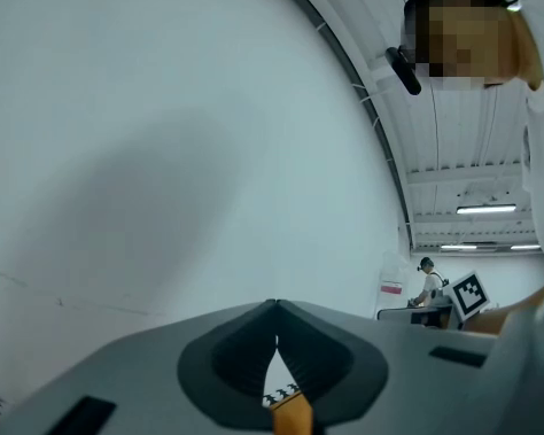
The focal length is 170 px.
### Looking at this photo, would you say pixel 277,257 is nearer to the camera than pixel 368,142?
yes

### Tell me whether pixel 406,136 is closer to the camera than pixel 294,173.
no

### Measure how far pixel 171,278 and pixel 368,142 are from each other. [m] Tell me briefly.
Estimated: 1.643 m.

